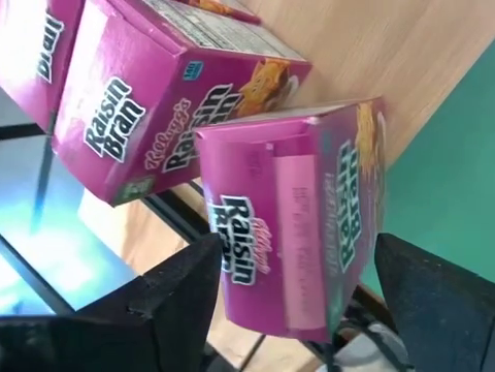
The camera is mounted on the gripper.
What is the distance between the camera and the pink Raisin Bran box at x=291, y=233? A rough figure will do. 10 centimetres from the camera.
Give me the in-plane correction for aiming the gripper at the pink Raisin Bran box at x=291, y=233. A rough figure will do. The move is 0 centimetres left and 1 centimetre up.
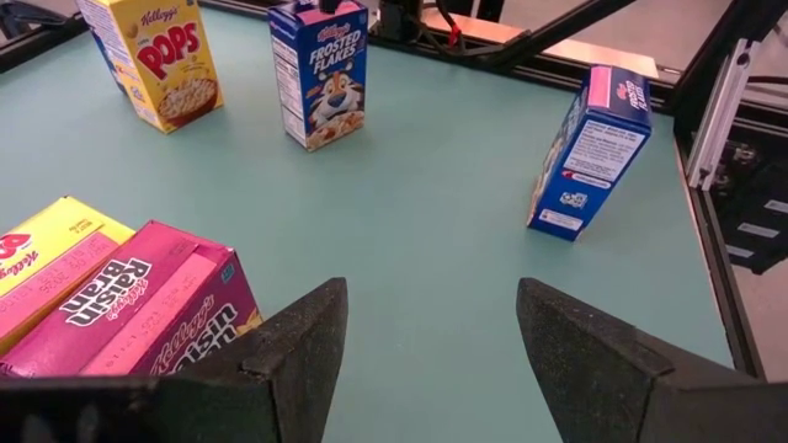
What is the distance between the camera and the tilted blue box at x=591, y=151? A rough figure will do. 28 centimetres from the camera.
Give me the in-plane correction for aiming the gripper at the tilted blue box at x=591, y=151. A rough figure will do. The move is 12 centimetres right and 1 centimetre up.
